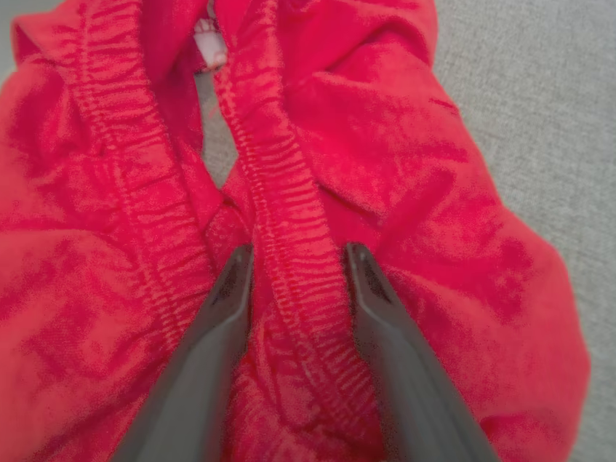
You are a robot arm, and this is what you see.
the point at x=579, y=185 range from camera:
0.098 m
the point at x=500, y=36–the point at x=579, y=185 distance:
0.057 m
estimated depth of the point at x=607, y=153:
0.099 m
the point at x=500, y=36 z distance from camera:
0.117 m
